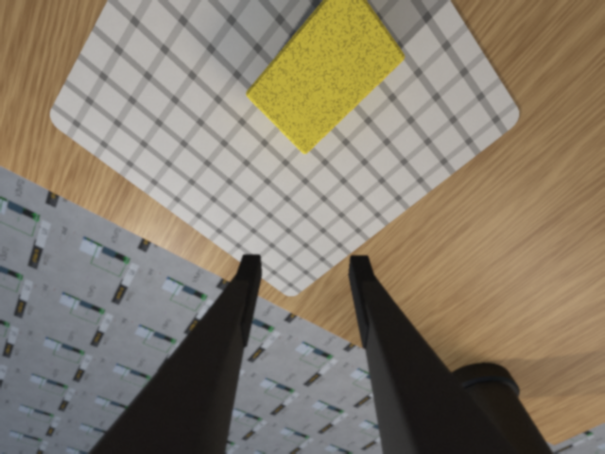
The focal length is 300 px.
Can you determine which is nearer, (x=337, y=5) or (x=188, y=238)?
(x=337, y=5)

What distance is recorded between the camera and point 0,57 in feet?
0.696

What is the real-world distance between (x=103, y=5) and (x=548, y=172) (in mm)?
359

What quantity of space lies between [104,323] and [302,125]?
5.774 ft

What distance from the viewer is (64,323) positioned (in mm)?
1525

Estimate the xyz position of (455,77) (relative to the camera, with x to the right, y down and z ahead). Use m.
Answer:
(0.110, -0.108, 0.214)

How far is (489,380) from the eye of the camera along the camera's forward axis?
0.353 m

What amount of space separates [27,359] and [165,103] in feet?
7.252

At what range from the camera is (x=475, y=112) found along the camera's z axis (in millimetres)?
225

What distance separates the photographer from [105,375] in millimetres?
1728

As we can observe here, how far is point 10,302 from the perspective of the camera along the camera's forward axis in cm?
145.5

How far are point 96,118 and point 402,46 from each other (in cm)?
23.5

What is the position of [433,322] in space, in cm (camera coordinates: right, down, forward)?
(14.9, 10.8, 33.6)

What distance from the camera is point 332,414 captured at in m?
1.903

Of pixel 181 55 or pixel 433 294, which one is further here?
pixel 433 294

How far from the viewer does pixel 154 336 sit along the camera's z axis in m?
1.563

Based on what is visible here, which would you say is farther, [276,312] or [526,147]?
[276,312]
